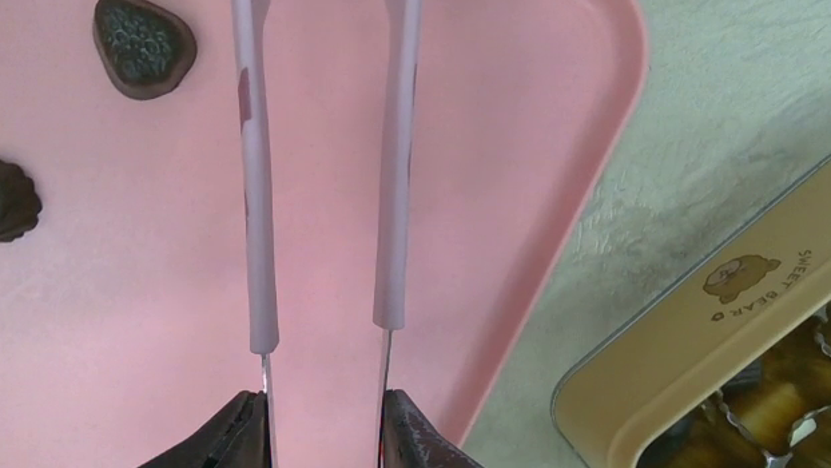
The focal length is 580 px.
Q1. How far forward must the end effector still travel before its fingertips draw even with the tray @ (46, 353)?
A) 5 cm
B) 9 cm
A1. A

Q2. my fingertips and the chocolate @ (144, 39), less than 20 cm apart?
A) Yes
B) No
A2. A

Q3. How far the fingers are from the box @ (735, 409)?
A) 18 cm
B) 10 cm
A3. A

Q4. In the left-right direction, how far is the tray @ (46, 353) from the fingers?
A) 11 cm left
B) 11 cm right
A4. A

